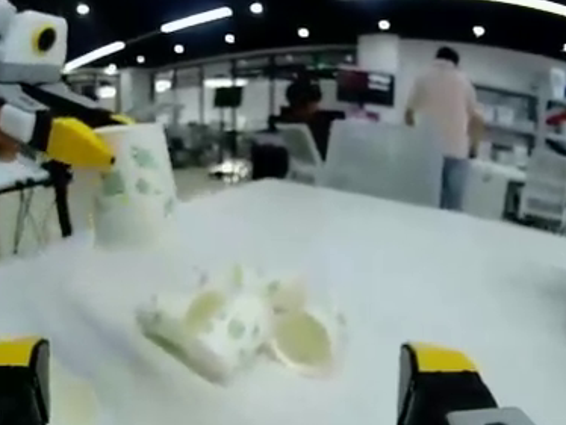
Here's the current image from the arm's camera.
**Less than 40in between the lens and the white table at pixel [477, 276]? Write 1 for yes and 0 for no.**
1

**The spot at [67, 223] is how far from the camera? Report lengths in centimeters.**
69.9cm

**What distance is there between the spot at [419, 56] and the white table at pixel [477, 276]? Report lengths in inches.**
195.9in

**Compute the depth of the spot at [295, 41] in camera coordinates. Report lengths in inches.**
209.5in

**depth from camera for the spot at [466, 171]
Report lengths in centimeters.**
216.1cm

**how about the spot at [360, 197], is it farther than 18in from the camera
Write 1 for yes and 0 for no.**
1

